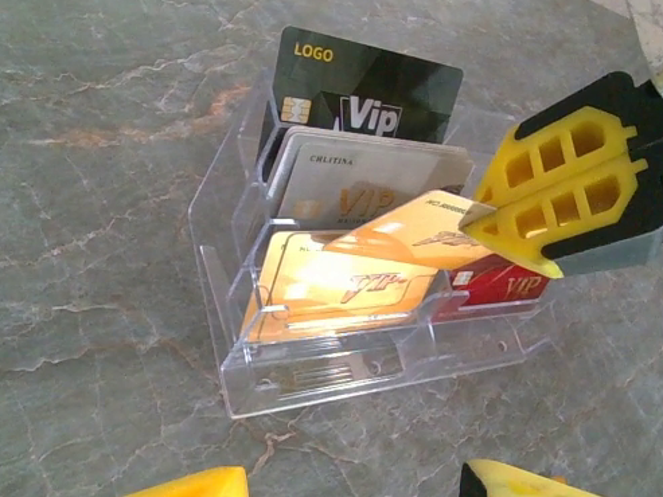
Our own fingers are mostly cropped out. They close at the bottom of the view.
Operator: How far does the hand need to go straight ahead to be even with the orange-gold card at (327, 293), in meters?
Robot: 0.129
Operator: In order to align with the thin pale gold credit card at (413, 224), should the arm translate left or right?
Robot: right
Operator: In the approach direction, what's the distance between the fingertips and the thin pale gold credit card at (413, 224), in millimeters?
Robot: 123
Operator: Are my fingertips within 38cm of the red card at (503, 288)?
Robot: Yep.
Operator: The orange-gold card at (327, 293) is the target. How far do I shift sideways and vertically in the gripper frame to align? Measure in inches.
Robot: left by 0.4, then down by 0.9
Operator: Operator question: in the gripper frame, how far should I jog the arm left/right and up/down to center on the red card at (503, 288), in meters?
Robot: right by 0.081, then down by 0.049
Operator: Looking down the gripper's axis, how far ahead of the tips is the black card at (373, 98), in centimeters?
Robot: 14.8
